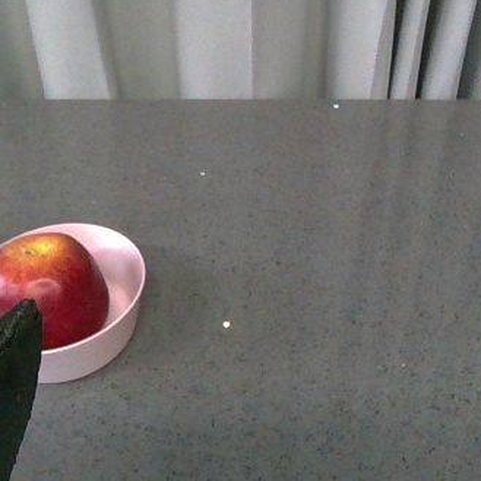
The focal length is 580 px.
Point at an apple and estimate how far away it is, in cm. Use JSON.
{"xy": [47, 266], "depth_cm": 35.3}
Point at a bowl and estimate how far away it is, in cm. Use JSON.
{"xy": [119, 258], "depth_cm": 42.2}
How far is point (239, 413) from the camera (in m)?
0.351
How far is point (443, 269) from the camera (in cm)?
45.8
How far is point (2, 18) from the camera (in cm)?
71.0
